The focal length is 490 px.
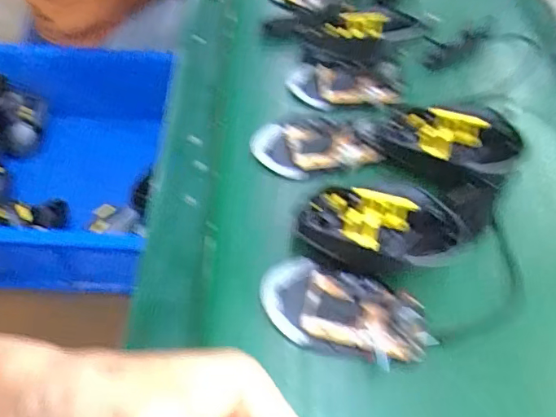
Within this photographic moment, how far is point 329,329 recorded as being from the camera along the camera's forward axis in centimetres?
33.5

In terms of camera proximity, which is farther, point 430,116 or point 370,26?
point 370,26

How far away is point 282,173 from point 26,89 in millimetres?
608

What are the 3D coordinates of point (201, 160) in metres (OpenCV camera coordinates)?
(-0.066, -0.041, 0.428)

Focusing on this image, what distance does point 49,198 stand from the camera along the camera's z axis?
79.0cm

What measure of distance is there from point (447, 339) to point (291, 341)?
10.5 cm

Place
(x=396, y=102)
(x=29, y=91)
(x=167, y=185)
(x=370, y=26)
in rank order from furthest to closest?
(x=29, y=91) → (x=370, y=26) → (x=396, y=102) → (x=167, y=185)

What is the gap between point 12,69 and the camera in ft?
2.64

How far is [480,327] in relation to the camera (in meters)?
0.34

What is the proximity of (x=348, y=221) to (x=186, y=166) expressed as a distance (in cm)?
14.7

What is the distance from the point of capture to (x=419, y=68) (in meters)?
0.51

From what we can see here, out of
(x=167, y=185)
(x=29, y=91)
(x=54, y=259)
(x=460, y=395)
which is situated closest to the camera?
(x=460, y=395)

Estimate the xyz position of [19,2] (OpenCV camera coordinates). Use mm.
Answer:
(-824, -659, 1579)

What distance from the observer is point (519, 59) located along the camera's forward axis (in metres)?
0.50

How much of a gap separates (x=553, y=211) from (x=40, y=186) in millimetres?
744

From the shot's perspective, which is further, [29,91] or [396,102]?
[29,91]

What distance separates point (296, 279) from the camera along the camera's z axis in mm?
357

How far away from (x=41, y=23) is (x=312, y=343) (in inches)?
30.69

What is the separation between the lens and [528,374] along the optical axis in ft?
1.11

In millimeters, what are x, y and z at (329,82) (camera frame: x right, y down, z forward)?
(51, -124, 487)

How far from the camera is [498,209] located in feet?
1.32

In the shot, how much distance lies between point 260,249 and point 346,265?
0.07m
